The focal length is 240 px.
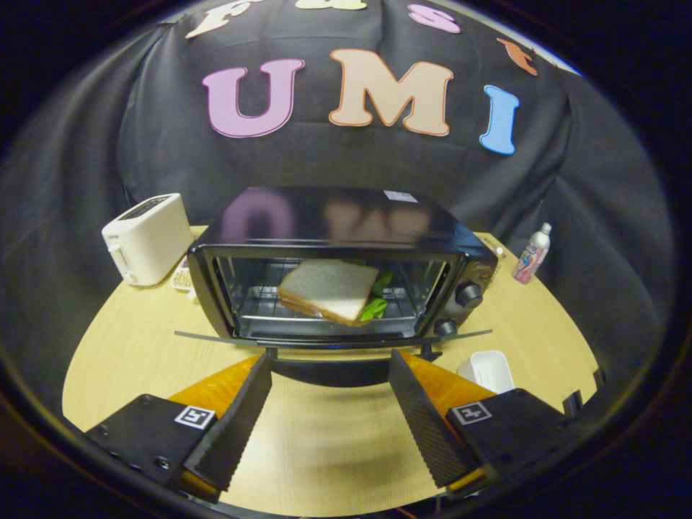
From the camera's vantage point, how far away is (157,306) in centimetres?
33.5

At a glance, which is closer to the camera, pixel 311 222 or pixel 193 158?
pixel 311 222

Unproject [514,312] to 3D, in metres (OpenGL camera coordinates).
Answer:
(0.379, -0.129, -0.417)

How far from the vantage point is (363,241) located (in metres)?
0.22

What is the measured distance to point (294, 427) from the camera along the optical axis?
20.4cm

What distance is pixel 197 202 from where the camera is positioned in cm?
62.9

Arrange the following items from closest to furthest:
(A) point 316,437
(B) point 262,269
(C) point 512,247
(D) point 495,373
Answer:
(A) point 316,437
(D) point 495,373
(B) point 262,269
(C) point 512,247

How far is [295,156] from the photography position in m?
0.59

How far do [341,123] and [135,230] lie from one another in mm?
563

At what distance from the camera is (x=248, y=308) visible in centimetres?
29.5

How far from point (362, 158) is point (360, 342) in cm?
54.7

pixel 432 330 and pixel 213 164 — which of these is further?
pixel 213 164

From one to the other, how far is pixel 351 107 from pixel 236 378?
671mm

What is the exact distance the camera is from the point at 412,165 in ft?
2.04

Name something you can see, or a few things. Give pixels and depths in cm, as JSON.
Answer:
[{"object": "lowered toaster oven door", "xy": [332, 333], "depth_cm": 30.6}, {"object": "white toaster", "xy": [147, 238], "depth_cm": 34.0}, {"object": "sandwich", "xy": [329, 290], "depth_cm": 28.3}, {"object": "white tray", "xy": [487, 369], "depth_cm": 28.0}, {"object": "bottle", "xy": [532, 254], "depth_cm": 47.4}]

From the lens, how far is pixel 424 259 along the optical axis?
22.9cm

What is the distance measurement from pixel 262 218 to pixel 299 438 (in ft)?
0.98

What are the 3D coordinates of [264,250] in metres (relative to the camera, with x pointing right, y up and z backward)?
(-0.072, 0.010, -0.199)
